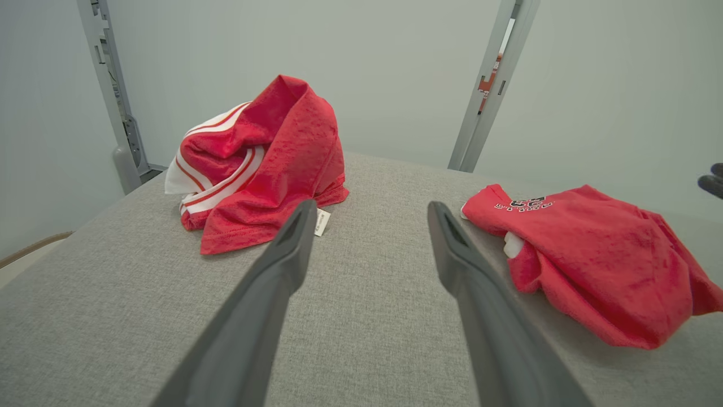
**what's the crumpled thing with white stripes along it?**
it's a piece of red fabric, probably a garment, with white bands on it.

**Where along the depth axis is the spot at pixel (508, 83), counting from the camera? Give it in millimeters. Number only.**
662

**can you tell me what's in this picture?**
a two-fingered gripper reaches over a grey surface with two crumpled red cloth items on it, in front of pale panels with metal framing.

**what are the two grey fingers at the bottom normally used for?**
they're gripper fingers, used for grasping and picking things up.

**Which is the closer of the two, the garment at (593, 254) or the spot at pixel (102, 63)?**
garment at (593, 254)

